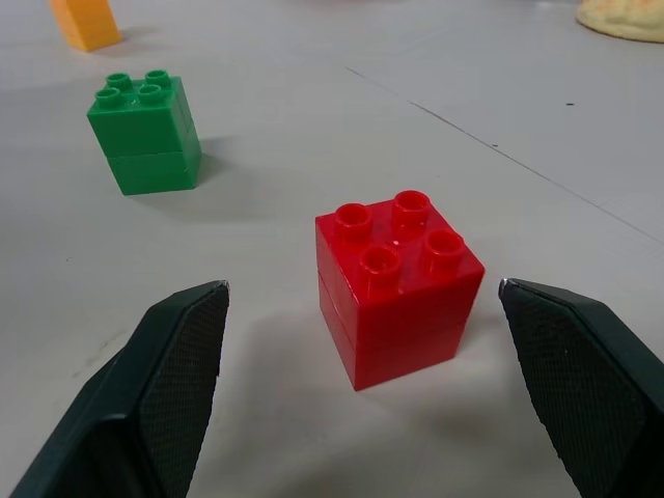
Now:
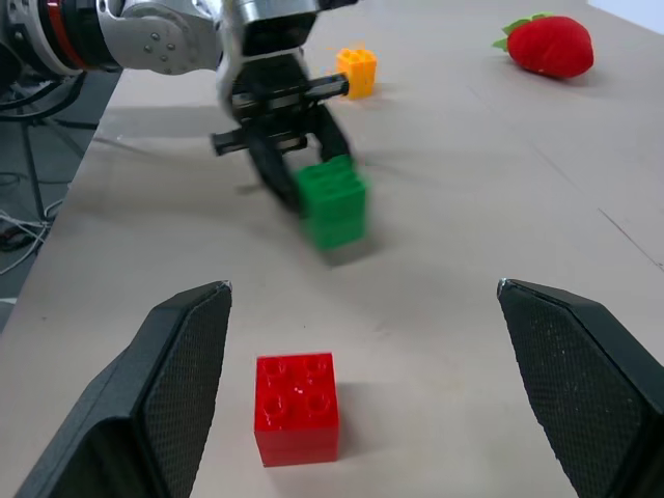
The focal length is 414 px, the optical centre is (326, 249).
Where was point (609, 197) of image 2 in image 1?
[421, 87]
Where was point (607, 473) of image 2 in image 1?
on the gripper
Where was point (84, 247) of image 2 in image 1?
out of view
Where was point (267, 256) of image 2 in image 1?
out of view
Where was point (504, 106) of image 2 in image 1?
[291, 26]
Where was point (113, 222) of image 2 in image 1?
out of view
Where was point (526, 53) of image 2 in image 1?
out of view
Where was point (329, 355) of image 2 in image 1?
out of view
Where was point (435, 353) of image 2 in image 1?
hidden
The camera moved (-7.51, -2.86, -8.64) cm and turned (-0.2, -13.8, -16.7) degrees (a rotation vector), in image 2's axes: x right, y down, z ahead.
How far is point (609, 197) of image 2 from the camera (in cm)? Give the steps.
Same point in image 1: (421, 87)
Lens distortion: small
Without the rotation = (421, 87) rotated by (0.2, 13.8, 16.7) degrees = (583, 121)
Parallax in y = 121 − 197 = -76 px
Pixels from centre = 121 − 249 = -128 px
Depth = (focal length × move down − pixels from centre × move ahead) ÷ parallax = (414 × (-2.86) − (-128) × (-8.64)) ÷ (-76) = (-1184.04 − 1105.92) ÷ (-76) = -2289.96 ÷ (-76) = 30.1 cm
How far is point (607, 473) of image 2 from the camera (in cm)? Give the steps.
Same point in image 1: it moves with the camera, so can't triangulate
Estimated depth ≈ 6.5 cm
